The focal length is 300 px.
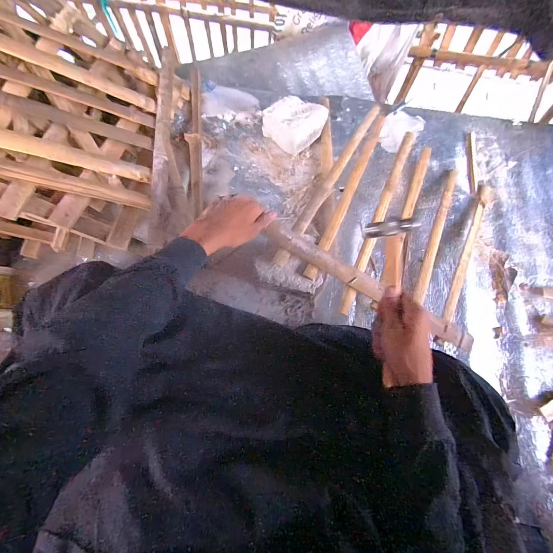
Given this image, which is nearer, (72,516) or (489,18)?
(72,516)

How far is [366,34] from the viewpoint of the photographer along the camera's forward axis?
3.578ft

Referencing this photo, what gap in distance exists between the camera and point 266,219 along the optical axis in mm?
557

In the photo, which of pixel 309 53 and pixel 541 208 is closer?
pixel 541 208

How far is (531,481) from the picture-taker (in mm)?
517

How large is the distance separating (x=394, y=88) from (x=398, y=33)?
12.12 inches

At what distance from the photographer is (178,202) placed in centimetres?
66.9

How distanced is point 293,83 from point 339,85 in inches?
6.65

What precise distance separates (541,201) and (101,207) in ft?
3.305

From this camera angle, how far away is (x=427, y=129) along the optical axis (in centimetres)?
82.6

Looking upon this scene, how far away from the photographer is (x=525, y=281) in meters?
0.661

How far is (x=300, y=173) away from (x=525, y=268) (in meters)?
0.553

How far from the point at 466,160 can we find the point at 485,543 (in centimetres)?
77.5

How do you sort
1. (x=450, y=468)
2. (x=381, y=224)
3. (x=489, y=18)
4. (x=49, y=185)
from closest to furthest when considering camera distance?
1. (x=450, y=468)
2. (x=381, y=224)
3. (x=49, y=185)
4. (x=489, y=18)

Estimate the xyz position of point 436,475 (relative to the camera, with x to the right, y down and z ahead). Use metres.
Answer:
(0.195, 0.243, 0.371)

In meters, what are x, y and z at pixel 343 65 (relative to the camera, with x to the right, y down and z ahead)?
(0.235, -0.740, 1.066)

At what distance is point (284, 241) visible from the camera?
57.0 centimetres

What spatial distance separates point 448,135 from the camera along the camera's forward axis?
81.2 cm

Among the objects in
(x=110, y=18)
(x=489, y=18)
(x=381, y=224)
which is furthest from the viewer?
(x=110, y=18)

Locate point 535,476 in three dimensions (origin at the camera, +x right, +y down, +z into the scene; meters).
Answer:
(0.442, 0.341, 0.519)

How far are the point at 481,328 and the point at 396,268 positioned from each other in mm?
334

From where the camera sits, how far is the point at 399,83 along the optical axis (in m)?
1.369

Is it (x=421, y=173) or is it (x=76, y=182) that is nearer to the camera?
(x=76, y=182)
